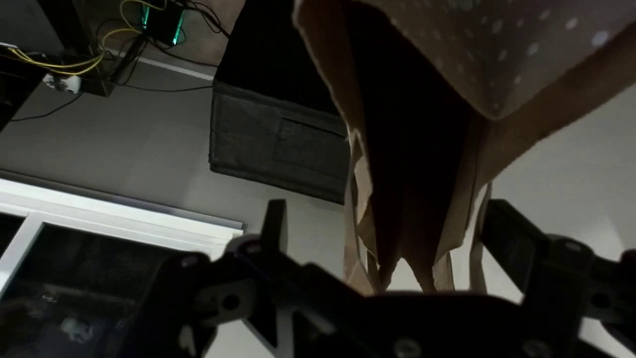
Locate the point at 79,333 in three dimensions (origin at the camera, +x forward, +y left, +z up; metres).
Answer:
(1.324, 0.873, -0.558)

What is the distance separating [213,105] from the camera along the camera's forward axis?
3.739 ft

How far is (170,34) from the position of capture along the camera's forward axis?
1785mm

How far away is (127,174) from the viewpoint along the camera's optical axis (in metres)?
1.529

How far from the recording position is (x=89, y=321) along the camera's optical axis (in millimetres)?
1348

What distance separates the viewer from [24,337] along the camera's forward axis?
4.200ft

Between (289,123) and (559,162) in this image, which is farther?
(289,123)

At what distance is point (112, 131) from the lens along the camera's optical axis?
1593 millimetres

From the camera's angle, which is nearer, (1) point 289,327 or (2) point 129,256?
(1) point 289,327

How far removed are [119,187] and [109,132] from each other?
10.75 inches

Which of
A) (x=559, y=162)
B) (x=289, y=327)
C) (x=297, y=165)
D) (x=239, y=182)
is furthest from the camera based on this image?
(x=239, y=182)

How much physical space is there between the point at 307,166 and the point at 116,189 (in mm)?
799

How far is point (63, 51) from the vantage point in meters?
1.234

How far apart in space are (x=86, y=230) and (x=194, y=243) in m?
0.418

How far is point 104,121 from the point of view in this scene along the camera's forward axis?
1602mm

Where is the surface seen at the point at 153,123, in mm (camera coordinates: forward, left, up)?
(1660, 760, 261)

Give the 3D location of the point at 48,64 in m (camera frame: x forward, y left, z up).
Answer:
(1.307, 0.972, 0.413)

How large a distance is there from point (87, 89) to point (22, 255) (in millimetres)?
696

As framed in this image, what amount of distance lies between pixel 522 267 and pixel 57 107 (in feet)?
6.285

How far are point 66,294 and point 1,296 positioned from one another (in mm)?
203

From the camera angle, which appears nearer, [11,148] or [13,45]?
[13,45]

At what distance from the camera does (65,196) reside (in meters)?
1.419

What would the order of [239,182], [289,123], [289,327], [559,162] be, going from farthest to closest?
[239,182] → [289,123] → [559,162] → [289,327]
